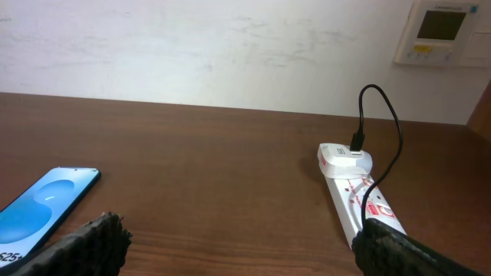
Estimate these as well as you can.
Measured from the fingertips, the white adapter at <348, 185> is 291 mm away.
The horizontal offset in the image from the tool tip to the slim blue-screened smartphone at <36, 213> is 248 mm left.
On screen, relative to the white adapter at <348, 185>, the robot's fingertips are lower.
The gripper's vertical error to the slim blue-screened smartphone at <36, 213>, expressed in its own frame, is 134 mm down.
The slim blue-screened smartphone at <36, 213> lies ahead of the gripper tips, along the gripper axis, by 156 mm.
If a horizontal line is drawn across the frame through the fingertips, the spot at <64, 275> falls below it.
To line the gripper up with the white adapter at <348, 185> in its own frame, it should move 145 mm right and 132 mm down.
